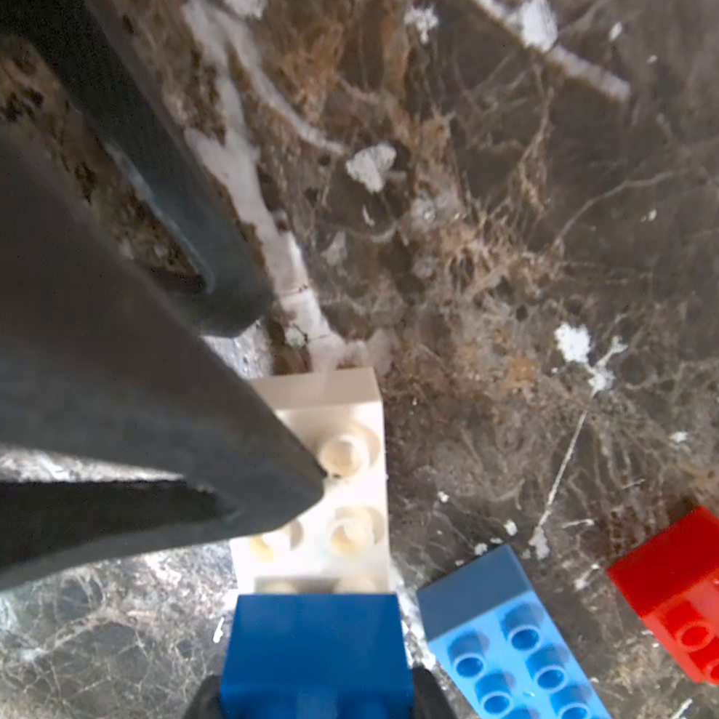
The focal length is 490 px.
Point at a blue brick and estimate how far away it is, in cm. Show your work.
Pixel: (496, 643)
Edge pixels: (469, 701), (566, 643)
Apparent span = √((566 − 469)² + (701 − 643)²) = 113 px
True span ≈ 3.1 cm
Depth = focal length × true span / apparent span = 490 × 3.1 / 113 = 13.4 cm
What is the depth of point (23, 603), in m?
0.154
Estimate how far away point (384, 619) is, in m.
0.092
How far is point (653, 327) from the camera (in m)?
0.120
